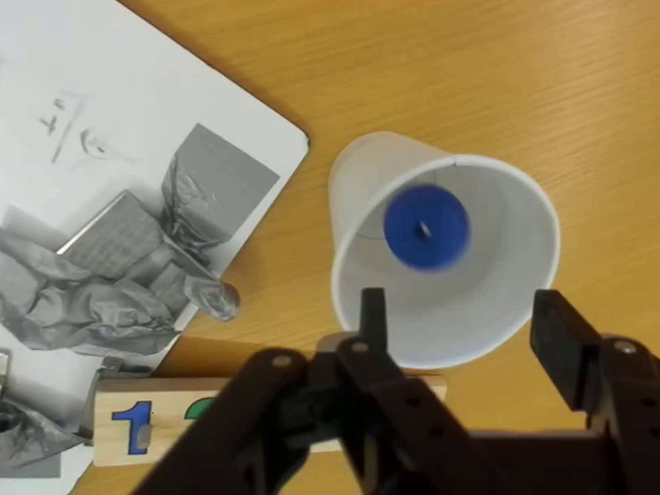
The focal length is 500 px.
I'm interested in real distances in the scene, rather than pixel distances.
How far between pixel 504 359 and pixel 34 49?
0.32 metres

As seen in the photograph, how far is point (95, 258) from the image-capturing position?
25.4 cm

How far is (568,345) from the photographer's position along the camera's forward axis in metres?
0.13

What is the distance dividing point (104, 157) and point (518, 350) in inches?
11.19

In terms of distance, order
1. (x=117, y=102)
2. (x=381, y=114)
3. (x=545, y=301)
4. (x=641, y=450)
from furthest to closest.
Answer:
(x=381, y=114), (x=117, y=102), (x=545, y=301), (x=641, y=450)

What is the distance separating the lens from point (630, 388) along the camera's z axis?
0.313 ft

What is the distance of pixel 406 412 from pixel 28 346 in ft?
0.81

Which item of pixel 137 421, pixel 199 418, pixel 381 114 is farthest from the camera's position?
pixel 137 421

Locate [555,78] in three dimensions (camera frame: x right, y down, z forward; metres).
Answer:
(0.122, -0.092, 0.266)

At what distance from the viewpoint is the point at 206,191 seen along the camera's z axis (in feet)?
0.85

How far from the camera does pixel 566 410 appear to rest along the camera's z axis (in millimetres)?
382

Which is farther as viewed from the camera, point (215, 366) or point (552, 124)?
point (215, 366)

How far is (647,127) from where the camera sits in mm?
286

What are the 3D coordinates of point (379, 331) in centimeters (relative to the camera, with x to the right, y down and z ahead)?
(1.3, 2.3, 13.4)

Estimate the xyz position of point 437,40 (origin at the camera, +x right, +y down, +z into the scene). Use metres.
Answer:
(0.054, -0.104, 0.250)

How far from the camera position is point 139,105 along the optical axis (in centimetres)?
23.9

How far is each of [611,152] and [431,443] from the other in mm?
271

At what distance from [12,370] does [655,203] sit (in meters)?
0.39

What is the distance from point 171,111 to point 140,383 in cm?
14.6

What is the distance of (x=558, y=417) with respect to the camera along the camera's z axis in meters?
0.38

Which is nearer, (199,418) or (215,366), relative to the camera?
(199,418)

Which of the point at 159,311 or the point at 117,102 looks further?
the point at 159,311

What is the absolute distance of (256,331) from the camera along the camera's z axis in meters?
0.30
